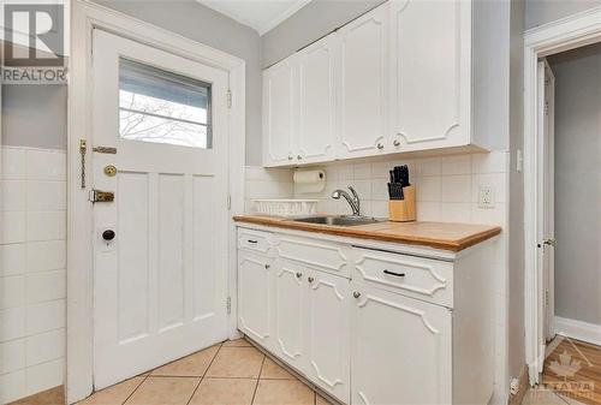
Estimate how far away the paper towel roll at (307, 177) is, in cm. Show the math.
Opposite edges: (292, 177), (325, 176)
True span ≈ 25.7 cm
Apparent span = √((325 - 292)² + (177 - 176)²) = 33 px
Focal length ≈ 290 px
Distance from the camera = focal length × true span / apparent span = 290 × 25.7 / 33 = 225.8 cm
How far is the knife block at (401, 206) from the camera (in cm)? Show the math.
Opposite edges: (404, 186), (404, 222)
True span ≈ 20.3 cm
Apparent span = 222 - 186 = 36 px
Distance from the camera = focal length × true span / apparent span = 290 × 20.3 / 36 = 163.5 cm
